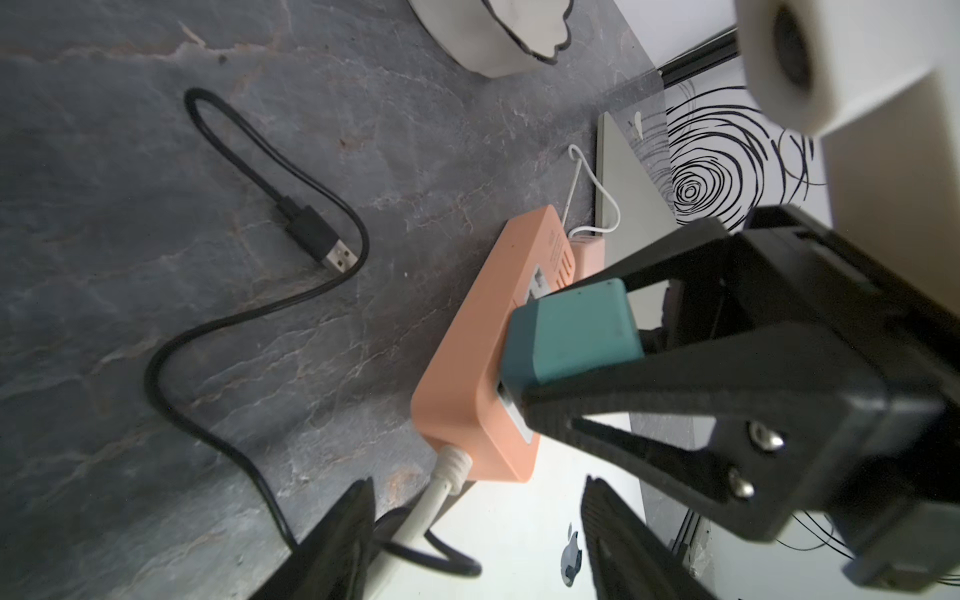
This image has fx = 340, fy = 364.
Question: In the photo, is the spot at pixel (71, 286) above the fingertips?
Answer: yes

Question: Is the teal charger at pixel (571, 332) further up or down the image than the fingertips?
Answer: up

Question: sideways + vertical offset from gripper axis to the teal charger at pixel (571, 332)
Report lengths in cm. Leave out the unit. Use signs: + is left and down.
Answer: [-3.3, -2.8]

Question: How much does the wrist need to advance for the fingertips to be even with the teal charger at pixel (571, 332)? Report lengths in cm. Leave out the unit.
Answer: 3.6

